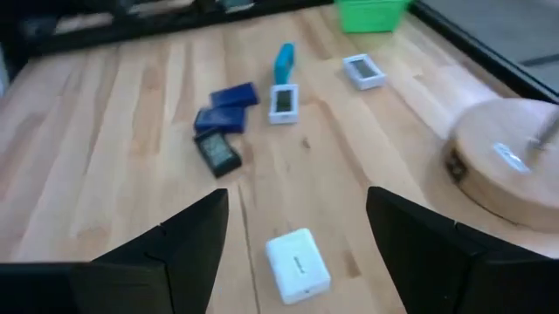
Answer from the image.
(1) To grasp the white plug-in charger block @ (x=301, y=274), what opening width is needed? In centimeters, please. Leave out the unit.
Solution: 3.8
